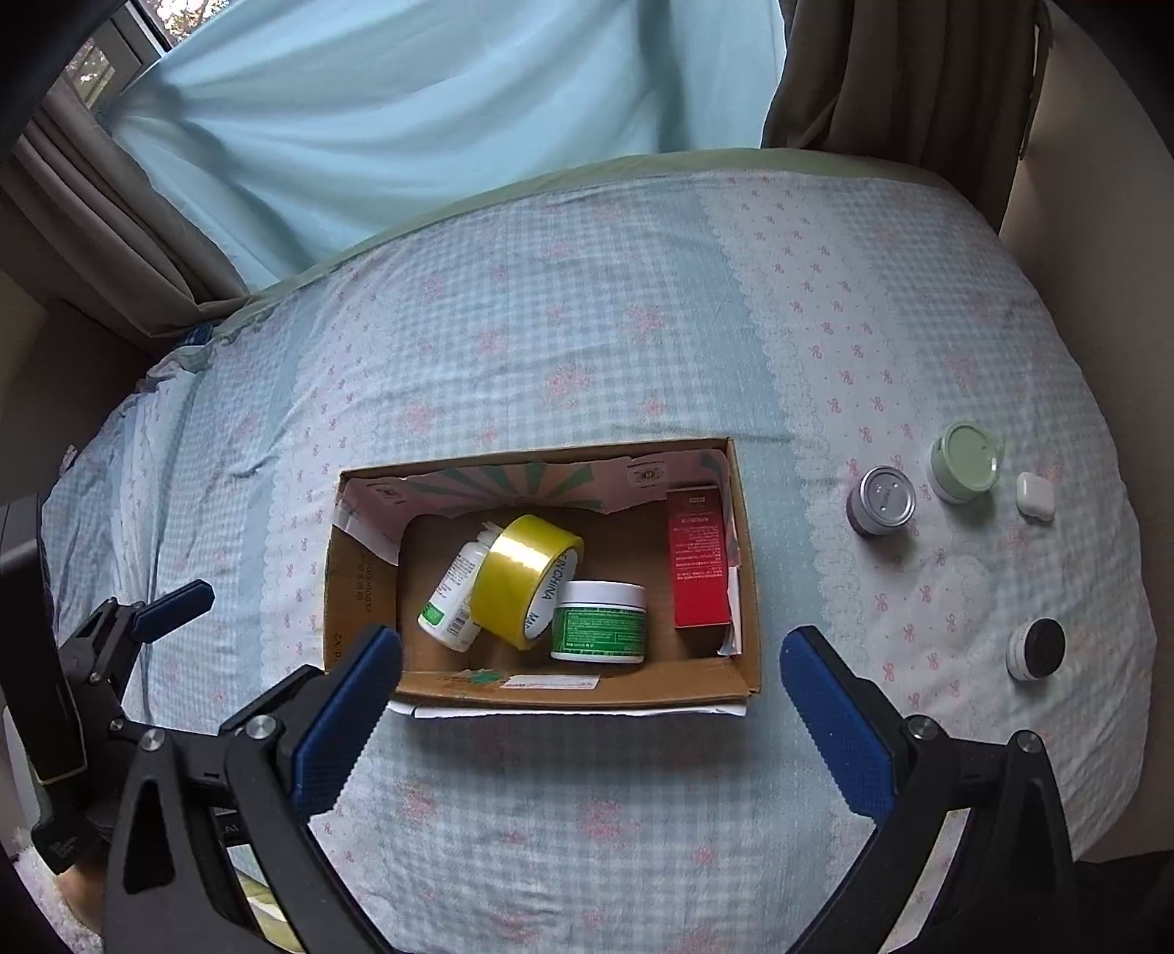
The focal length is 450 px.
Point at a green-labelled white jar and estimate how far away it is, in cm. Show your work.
Pixel: (599, 621)
Opposite edges: (553, 619), (646, 624)
Apparent size = sqrt((646 - 553)^2 + (624 - 619)^2) = 93 px
Real size: about 6.6 cm
Depth = focal length * real size / apparent size = 450 * 6.6 / 93 = 31.9 cm
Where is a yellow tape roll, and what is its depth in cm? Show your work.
Pixel: (525, 580)
Opposite edges: (494, 634), (551, 523)
Apparent size = sqrt((551 - 494)^2 + (634 - 523)^2) = 125 px
Real size: about 8.9 cm
Depth = focal length * real size / apparent size = 450 * 8.9 / 125 = 32.0 cm
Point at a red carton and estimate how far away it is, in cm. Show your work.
Pixel: (698, 562)
Opposite edges: (692, 488), (704, 626)
Apparent size = sqrt((704 - 692)^2 + (626 - 488)^2) = 139 px
Real size: about 10.4 cm
Depth = focal length * real size / apparent size = 450 * 10.4 / 139 = 33.7 cm
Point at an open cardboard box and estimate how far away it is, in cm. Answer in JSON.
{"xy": [360, 588], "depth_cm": 34.8}
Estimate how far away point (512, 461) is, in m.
0.32
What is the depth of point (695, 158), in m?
0.51
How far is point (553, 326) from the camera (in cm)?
46.0
